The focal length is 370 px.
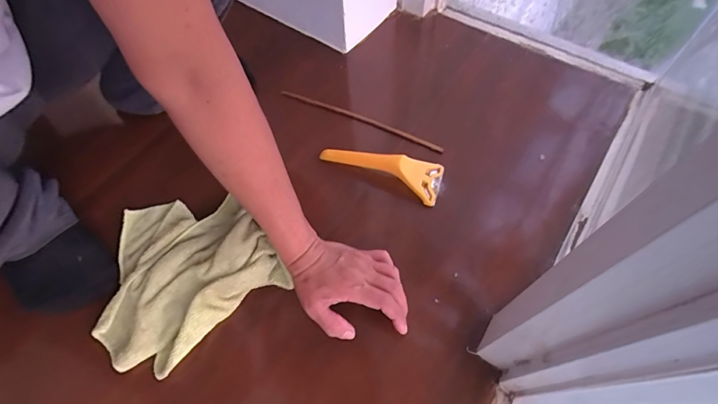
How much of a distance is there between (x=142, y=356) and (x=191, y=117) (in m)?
0.244

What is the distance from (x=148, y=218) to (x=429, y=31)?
552 millimetres

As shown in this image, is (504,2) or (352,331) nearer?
(352,331)

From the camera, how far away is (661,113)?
1.584 ft

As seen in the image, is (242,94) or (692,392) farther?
(242,94)

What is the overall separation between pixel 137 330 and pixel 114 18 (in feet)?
0.948

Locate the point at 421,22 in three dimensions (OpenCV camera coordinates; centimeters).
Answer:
(11.3, -32.2, 66.9)

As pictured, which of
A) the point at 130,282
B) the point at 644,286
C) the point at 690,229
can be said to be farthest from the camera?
the point at 130,282

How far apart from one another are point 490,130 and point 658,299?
0.602 m

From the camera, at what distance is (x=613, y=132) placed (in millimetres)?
519

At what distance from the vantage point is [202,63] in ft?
0.968

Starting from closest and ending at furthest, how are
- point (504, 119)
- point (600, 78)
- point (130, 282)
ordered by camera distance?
point (130, 282) → point (600, 78) → point (504, 119)

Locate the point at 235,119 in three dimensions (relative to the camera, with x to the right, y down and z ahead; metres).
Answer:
(-0.106, -0.072, 0.325)

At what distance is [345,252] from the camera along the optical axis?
410 mm

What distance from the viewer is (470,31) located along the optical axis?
64.8 cm

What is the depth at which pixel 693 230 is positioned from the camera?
127 millimetres

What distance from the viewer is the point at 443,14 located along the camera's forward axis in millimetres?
665

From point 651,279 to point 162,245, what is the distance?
1.451 ft

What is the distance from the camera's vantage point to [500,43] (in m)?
0.628

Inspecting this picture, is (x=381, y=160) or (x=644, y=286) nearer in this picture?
(x=644, y=286)

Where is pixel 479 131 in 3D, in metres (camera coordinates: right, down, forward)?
(0.240, -0.141, 0.742)

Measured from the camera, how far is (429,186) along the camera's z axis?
471mm

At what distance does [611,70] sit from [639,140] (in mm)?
174
